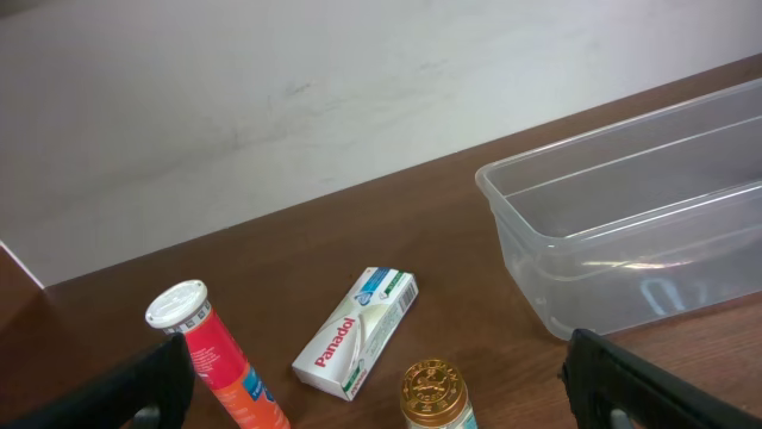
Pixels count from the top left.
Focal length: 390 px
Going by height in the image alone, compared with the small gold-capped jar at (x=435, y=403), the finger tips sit higher.
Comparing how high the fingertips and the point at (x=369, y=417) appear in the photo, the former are higher.
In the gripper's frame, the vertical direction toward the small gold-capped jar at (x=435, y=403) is down.
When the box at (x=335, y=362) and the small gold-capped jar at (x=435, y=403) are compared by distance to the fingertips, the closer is the small gold-capped jar.
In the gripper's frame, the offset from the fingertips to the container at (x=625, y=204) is 22.6 cm right, 7.6 cm down and 25.4 cm forward.
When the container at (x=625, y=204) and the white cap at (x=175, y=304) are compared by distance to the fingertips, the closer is the white cap.
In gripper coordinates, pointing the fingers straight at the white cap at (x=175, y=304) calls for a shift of 10.8 cm left and 5.9 cm down.
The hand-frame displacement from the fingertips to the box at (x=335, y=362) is 3.5 cm left, 15.3 cm down and 13.9 cm forward.
